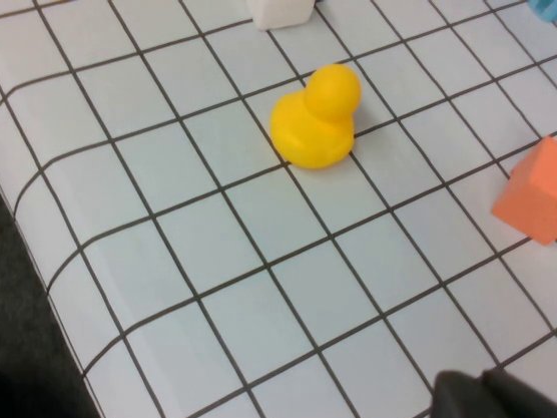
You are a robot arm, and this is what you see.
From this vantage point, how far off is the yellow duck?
15.0 inches
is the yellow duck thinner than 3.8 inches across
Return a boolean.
True
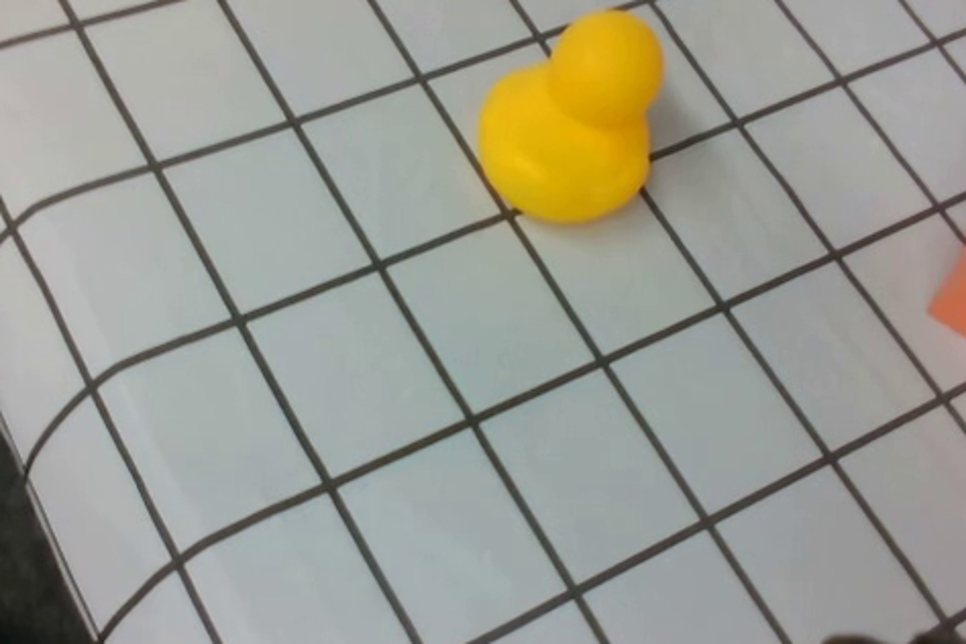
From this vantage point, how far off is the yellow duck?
15.0 inches
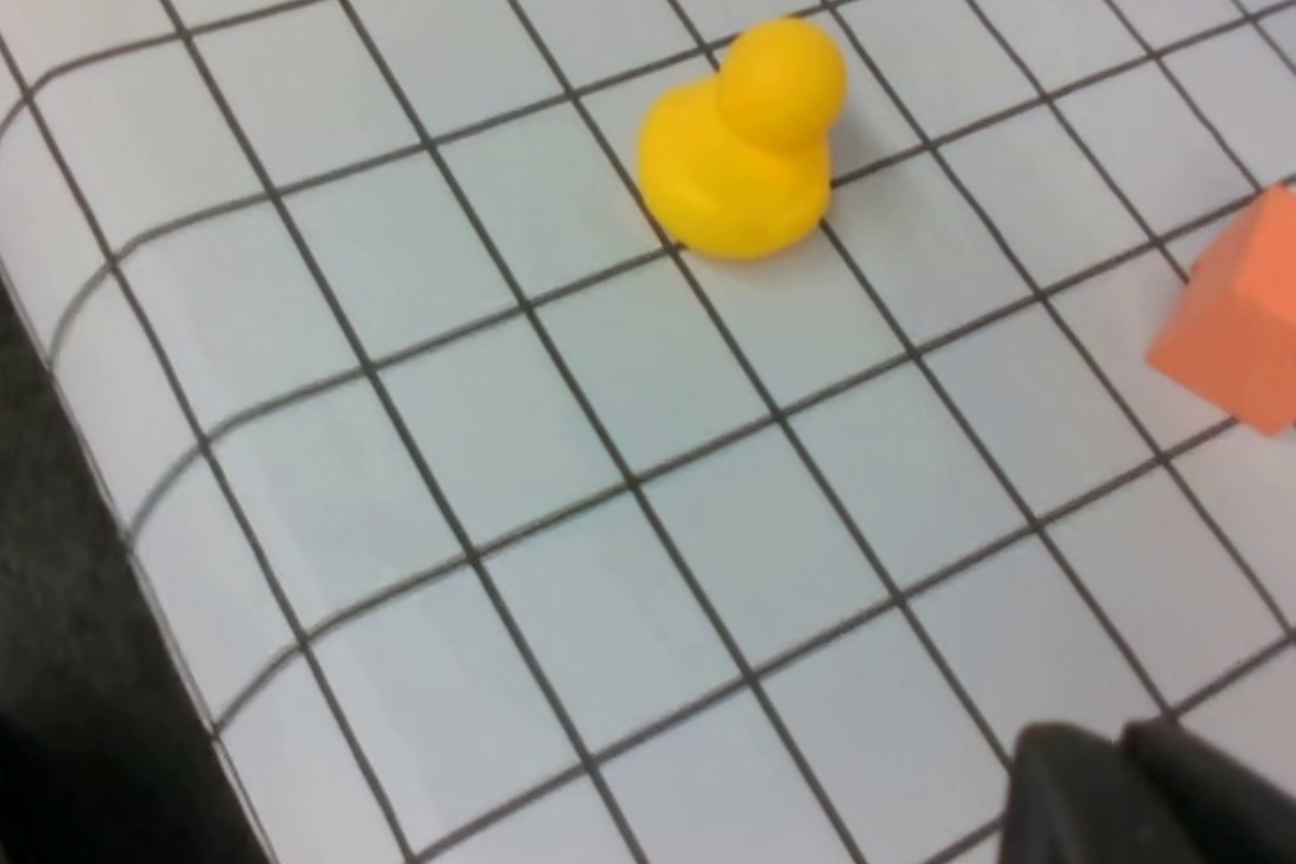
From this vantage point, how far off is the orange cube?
15.0 inches
